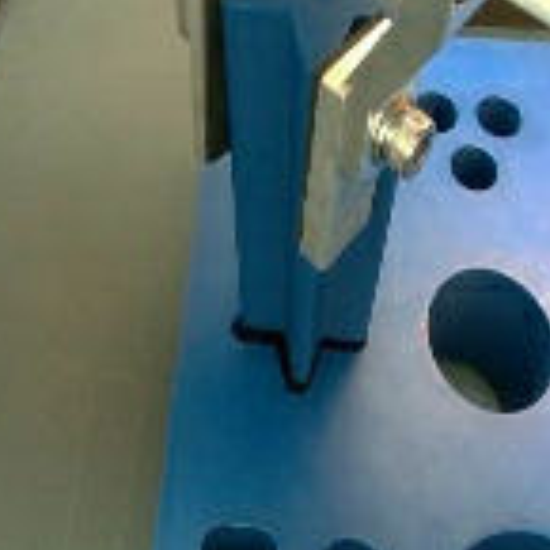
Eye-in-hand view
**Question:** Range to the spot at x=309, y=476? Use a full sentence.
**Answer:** Relative to the camera, the spot at x=309, y=476 sits at a depth of 18.6 centimetres.

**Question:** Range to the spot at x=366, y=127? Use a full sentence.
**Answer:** Relative to the camera, the spot at x=366, y=127 sits at a depth of 11.6 centimetres.

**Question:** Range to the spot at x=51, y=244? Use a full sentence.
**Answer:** Relative to the camera, the spot at x=51, y=244 sits at a depth of 28.5 centimetres.

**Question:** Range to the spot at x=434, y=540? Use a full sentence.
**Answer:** Relative to the camera, the spot at x=434, y=540 sits at a depth of 17.8 centimetres.

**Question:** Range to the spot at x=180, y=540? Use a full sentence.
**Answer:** Relative to the camera, the spot at x=180, y=540 sits at a depth of 17.6 centimetres.

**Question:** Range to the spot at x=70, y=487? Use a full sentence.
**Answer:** Relative to the camera, the spot at x=70, y=487 sits at a depth of 23.3 centimetres.

